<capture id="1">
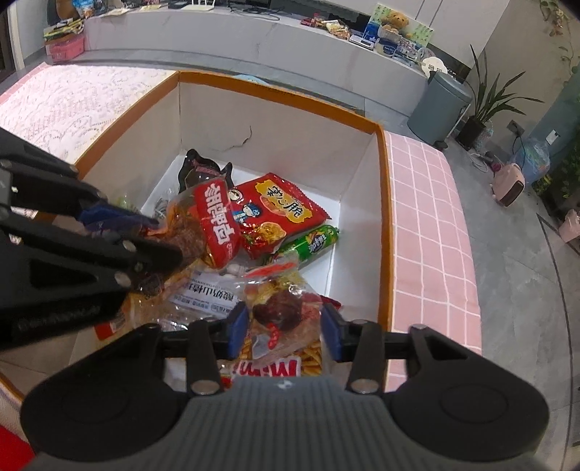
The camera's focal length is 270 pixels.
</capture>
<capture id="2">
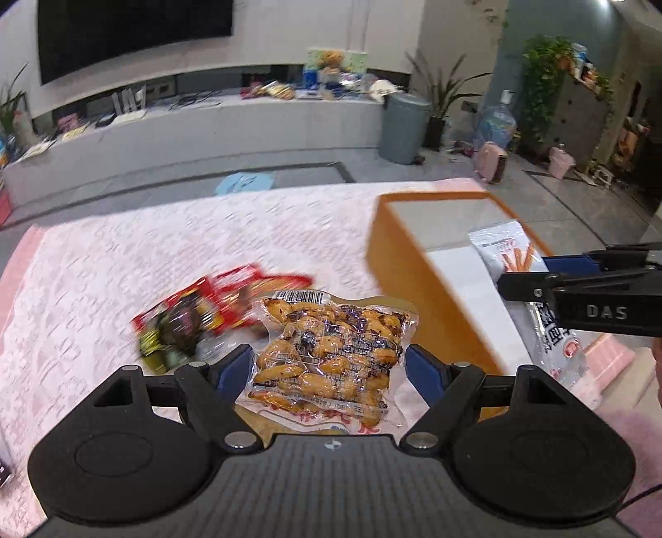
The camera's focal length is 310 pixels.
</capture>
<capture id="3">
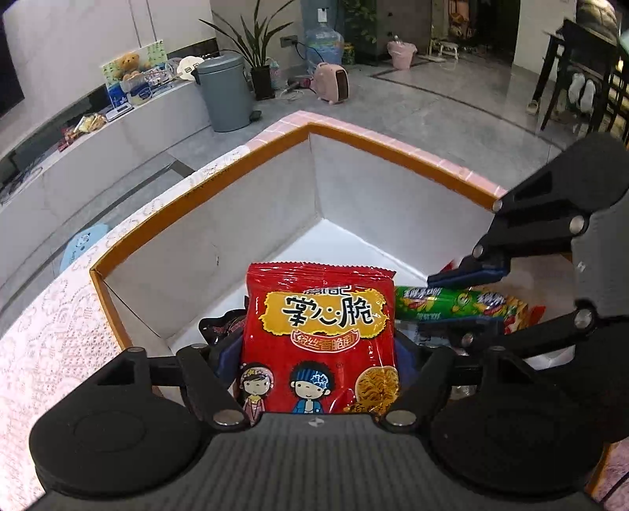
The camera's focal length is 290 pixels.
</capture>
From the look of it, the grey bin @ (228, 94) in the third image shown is 122 centimeters from the camera.
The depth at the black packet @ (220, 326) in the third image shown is 18 centimeters.
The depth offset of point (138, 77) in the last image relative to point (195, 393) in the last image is 100 centimeters.
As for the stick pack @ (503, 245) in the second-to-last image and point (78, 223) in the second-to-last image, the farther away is point (78, 223) in the second-to-last image.
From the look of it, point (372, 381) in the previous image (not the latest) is 12 centimeters from the camera.
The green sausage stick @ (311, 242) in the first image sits 25 centimeters from the camera.
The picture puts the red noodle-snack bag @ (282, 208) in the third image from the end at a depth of 26 centimeters.
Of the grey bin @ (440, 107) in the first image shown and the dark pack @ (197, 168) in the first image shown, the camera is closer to the dark pack.
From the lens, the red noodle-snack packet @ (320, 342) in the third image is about 12 centimeters away.
